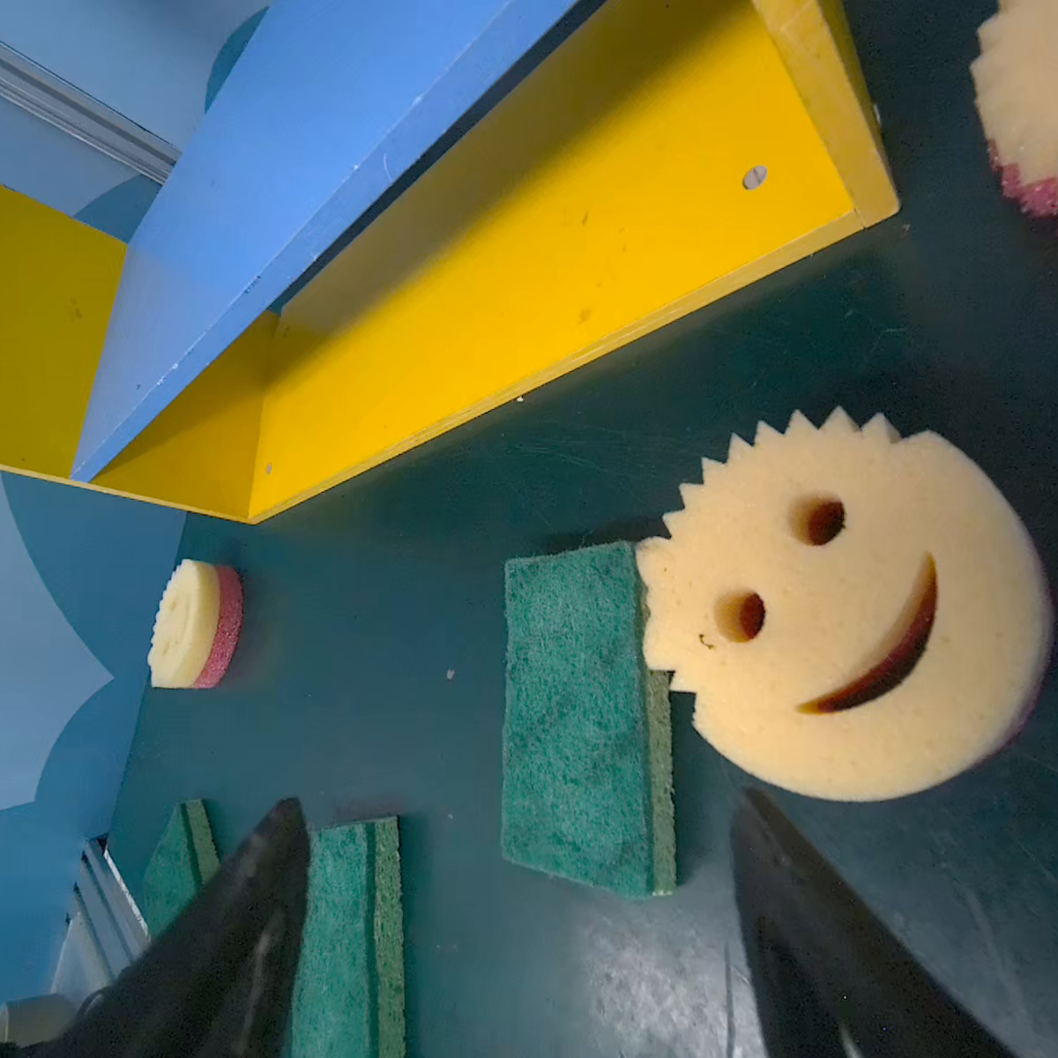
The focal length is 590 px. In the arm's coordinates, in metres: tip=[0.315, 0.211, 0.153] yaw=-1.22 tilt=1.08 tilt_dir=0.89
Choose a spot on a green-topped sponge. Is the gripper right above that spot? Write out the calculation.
Green-topped sponge: pixel (586, 729)
Going straight down, the gripper lands at: (808, 781)
Gap right in the image ≈ -0.071 m
Gap up in the image ≈ 0.016 m
Image right, in the arm's axes = (cos(yaw), sin(yaw)) = (cos(-1.22), sin(-1.22)) = (0.344, -0.939)
Image up, in the arm's axes = (-sin(yaw), cos(yaw)) = (0.939, 0.344)
Move = gap right · image right + gap up · image up = -0.071 · (0.344, -0.939) + 0.016 · (0.939, 0.344) = (-0.009, 0.072) m
Goal = tip + move = (0.315, 0.211) + (-0.009, 0.072) = (0.306, 0.283) m
Length of the move = √((-0.009)² + 0.072²) = 0.073 m
Lined up (within 0.02 m)? 0.073 ≥ 0.02, so no
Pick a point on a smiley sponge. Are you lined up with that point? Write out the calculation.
Smiley sponge: pixel (845, 570)
Going straight down, the gripper lands at: (808, 781)
Gap right in the image ≈ 0.032 m
Gap up in the image ≈ 0.052 m
Image right, in the arm's axes = (cos(yaw), sin(yaw)) = (cos(-1.22), sin(-1.22)) = (0.344, -0.939)
Image up, in the arm's axes = (-sin(yaw), cos(yaw)) = (0.939, 0.344)
Move = gap right · image right + gap up · image up = 0.032 · (0.344, -0.939) + 0.052 · (0.939, 0.344) = (0.060, -0.012) m
Goal = tip + move = (0.315, 0.211) + (0.060, -0.012) = (0.375, 0.199) m
Length of the move = √(0.060² + (-0.012)²) = 0.061 m
Lined up (within 0.02 m)? 0.061 ≥ 0.02, so no
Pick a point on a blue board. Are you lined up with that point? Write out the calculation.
Blue board: pixel (352, 82)
Going straight down, the gripper lands at: (808, 781)
Gap right in the image ≈ -0.068 m
Gap up in the image ≈ 0.219 m
Image right, in the arm's axes = (cos(yaw), sin(yaw)) = (cos(-1.22), sin(-1.22)) = (0.344, -0.939)
Image up, in the arm's axes = (-sin(yaw), cos(yaw)) = (0.939, 0.344)
Move = gap right · image right + gap up · image up = -0.068 · (0.344, -0.939) + 0.219 · (0.939, 0.344) = (0.182, 0.139) m
Goal = tip + move = (0.315, 0.211) + (0.182, 0.139) = (0.497, 0.350) m
Length of the move = √(0.182² + 0.139²) = 0.229 m
Lined up (within 0.02 m)? 0.229 ≥ 0.02, so no
